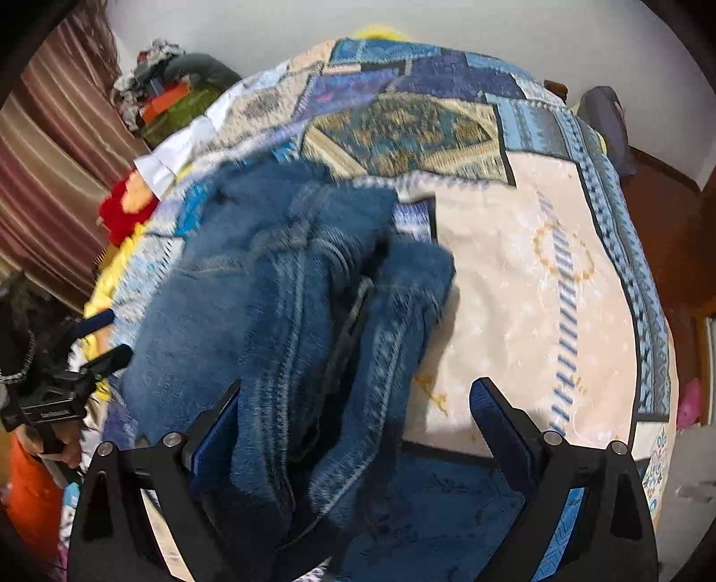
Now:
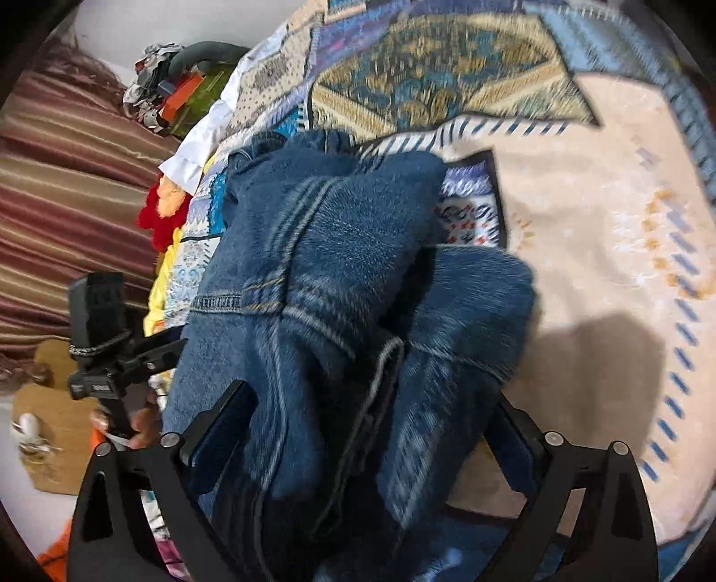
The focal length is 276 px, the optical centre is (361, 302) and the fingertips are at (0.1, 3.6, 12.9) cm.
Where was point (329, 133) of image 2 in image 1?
[318, 164]
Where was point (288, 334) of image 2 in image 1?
[316, 253]
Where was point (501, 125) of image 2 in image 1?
[444, 180]
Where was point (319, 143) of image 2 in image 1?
[311, 169]
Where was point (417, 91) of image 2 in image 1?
[390, 149]
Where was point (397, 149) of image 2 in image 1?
[368, 184]
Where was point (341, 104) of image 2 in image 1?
[330, 146]
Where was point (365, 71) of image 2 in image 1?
[354, 125]
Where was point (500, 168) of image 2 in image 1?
[437, 207]
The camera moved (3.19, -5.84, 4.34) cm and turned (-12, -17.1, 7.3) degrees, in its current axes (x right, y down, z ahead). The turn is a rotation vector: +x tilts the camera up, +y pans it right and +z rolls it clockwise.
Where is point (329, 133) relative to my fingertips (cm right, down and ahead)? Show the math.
Same point in image 1: (318, 164)
Lens distortion: too large to triangulate
Depth by eye ≈ 17.0 cm
Right of the camera ≈ -2.3 cm
Down from the camera ≈ -12.1 cm
From the fingertips = (right, down, depth) - fingertips = (-2.3, -12.1, 17.0) - (0.1, 3.6, 12.9) = (-2.4, -15.7, 4.1) cm
Between the fingers? no
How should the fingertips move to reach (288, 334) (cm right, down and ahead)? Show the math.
Same point in image 1: (316, 253)
Lens distortion: small
Corrected for the turn = (316, 253) rotated by (12, 17.1, -7.3) degrees = (389, 192)
Disparity in y = 192 - 334 = -142 px
Pixels from centre = 192 - 302 = -110 px
Depth = (focal length · move down - pixels from centre · move ahead) / disparity = (276 · (-5.84) - (-110) · 4.34) / (-142) = (-1611.84 - (-477.4)) / (-142) = -1134.44 / (-142) = 8.0 cm
Right of the camera = (x - centre x) · depth / focal length = (288 - 361) · 8.0 / 276 = -2.1 cm
Down from the camera = (y - centre y) · depth / focal length = (334 - 302) · 8.0 / 276 = 0.9 cm
From the fingertips = (right, down, depth) - fingertips = (-2.1, 0.9, 8.0) - (0.1, 3.6, 12.9) = (-2.2, -2.7, -4.9) cm
Between the fingers? no
